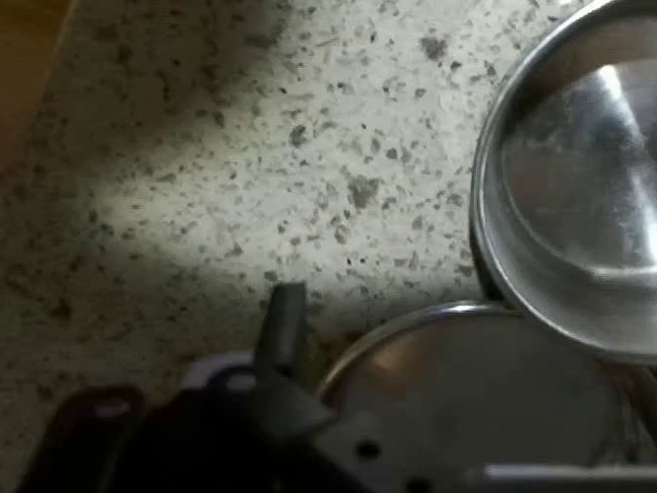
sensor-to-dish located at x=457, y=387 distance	26 cm.
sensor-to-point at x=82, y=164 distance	25 cm.
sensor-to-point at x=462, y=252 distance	25 cm.
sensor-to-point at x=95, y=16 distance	23 cm.
